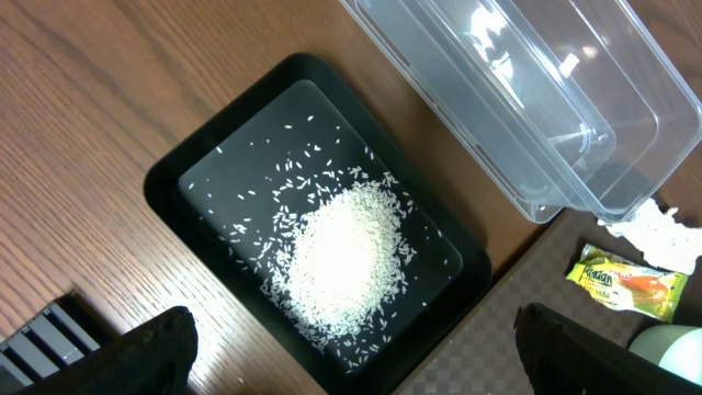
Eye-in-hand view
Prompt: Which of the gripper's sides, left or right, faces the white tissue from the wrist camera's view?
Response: right

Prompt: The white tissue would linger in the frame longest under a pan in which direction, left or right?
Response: right

